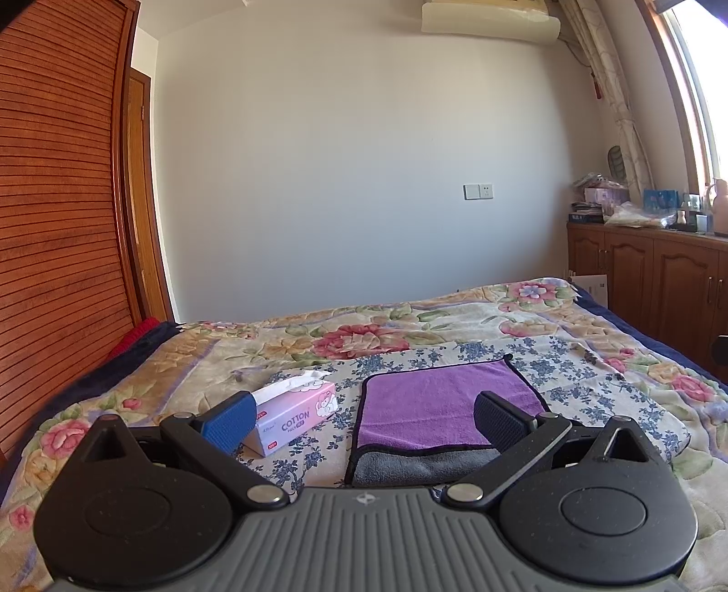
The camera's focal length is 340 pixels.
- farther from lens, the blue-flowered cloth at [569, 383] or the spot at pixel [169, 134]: spot at pixel [169, 134]
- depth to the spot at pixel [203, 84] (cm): 155
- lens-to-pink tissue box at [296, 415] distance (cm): 46
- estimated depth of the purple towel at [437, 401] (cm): 52
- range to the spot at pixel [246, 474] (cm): 7
